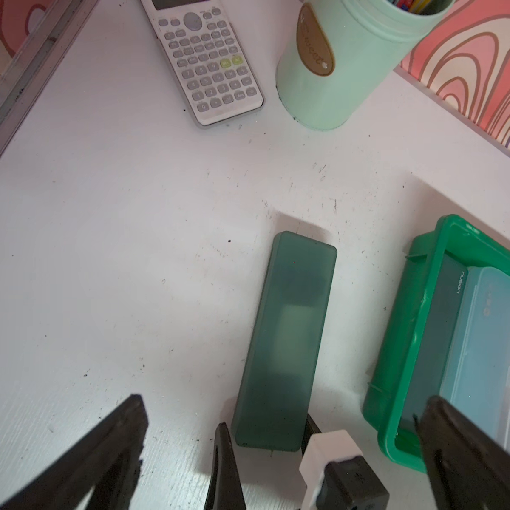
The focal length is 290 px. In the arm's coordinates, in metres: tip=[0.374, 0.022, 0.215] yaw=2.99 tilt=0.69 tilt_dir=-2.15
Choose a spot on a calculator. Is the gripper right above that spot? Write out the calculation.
Calculator: at (191, 25)
Where the gripper would land: (217, 334)
Error right in the picture ≈ -0.038 m
Error up in the picture ≈ 0.298 m
Picture right, in the arm's axes = (cos(yaw), sin(yaw)) = (cos(2.99), sin(2.99)) = (-0.989, 0.151)
Picture up, in the arm's axes = (-sin(yaw), cos(yaw)) = (-0.151, -0.989)
Move = error right × picture right + error up × picture up = -0.038 × (-0.989, 0.151) + 0.298 × (-0.151, -0.989) = (-0.007, -0.300) m
New position = tip + move = (0.374, 0.022) + (-0.007, -0.300) = (0.367, -0.278) m
Length of the move = √((-0.007)² + (-0.300)²) = 0.300 m
Lined up (within 0.02 m)? 0.300 ≥ 0.02, so no
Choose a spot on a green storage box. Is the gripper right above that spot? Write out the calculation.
Green storage box: at (457, 239)
Where the gripper would land: (217, 334)
Error right in the picture ≈ 0.273 m
Error up in the picture ≈ 0.096 m
Picture right, in the arm's axes = (cos(yaw), sin(yaw)) = (cos(2.99), sin(2.99)) = (-0.989, 0.151)
Picture up, in the arm's axes = (-sin(yaw), cos(yaw)) = (-0.151, -0.989)
Move = error right × picture right + error up × picture up = 0.273 × (-0.989, 0.151) + 0.096 × (-0.151, -0.989) = (-0.284, -0.054) m
New position = tip + move = (0.374, 0.022) + (-0.284, -0.054) = (0.090, -0.032) m
Length of the move = √((-0.284)² + (-0.054)²) = 0.289 m
Lined up (within 0.02 m)? 0.289 ≥ 0.02, so no
